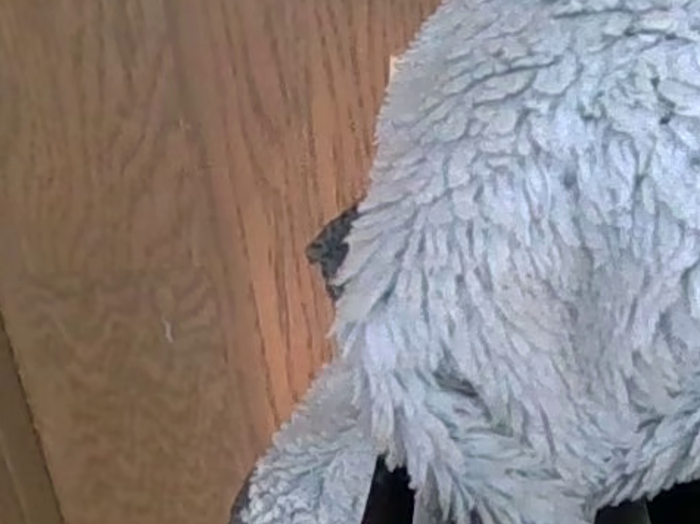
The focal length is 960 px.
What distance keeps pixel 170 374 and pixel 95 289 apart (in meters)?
0.06

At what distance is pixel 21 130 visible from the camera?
1.702 feet

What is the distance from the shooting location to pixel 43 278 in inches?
21.65

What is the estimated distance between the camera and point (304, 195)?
1.654 ft

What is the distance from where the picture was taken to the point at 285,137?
495 mm

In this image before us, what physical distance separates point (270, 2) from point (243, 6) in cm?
1.3

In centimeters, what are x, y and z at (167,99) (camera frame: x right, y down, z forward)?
(-8.9, -8.0, 49.9)

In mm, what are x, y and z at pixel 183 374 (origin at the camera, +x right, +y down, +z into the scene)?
(-94, 66, 558)

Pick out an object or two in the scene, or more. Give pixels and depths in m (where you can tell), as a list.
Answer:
- fuzzy pale blue-grey cloth (650, 170)
- floor (120, 94): 0.502 m

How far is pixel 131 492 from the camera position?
0.59 meters

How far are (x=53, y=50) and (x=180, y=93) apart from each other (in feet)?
0.21

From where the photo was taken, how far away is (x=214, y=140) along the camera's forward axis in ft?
1.65

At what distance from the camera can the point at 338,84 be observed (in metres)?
0.48

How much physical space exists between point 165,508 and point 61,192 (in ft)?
0.67

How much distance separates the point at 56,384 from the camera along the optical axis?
0.57 m
